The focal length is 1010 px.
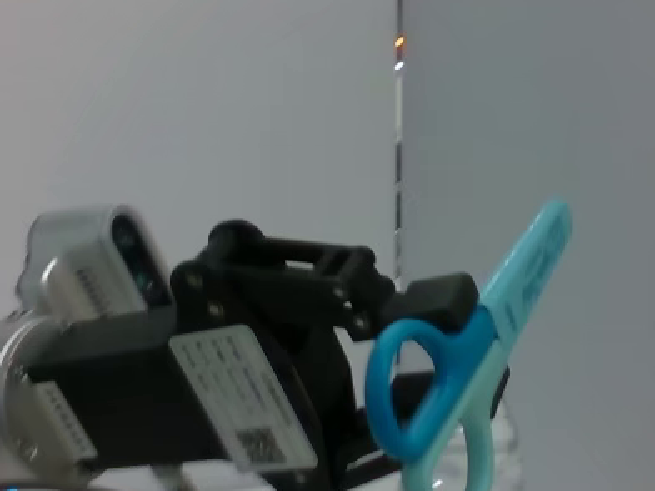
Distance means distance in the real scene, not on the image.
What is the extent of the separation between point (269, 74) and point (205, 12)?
0.07 metres

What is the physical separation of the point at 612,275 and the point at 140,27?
0.43 metres

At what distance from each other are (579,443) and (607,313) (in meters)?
0.10

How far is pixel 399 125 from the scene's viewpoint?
948 millimetres

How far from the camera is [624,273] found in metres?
0.69

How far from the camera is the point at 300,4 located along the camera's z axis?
903mm

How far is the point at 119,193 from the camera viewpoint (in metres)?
0.84

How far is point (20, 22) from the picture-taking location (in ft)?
2.63

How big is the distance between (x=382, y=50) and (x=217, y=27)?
161 millimetres

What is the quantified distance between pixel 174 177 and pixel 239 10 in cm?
15.6

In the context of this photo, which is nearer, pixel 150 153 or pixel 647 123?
pixel 647 123

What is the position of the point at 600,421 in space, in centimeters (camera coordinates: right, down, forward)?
(19.5, 12.6, 71.4)

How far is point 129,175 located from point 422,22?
0.30m

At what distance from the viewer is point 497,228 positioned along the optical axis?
0.82m

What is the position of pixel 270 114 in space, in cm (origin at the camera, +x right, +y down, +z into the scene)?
(-5.0, -11.6, 89.4)

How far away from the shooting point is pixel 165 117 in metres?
0.85

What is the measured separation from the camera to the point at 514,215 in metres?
0.80

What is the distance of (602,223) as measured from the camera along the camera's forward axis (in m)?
0.71

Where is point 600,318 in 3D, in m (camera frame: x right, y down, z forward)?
(0.195, 0.052, 0.714)

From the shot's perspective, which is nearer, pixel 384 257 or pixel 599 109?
pixel 599 109

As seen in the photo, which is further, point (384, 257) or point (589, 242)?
point (384, 257)
